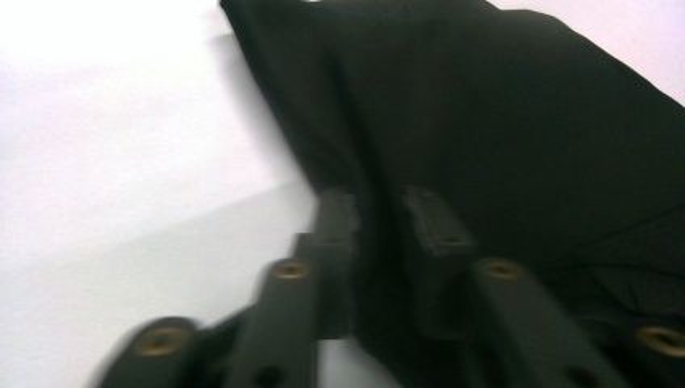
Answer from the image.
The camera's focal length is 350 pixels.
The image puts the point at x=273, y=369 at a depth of 5.0 cm.
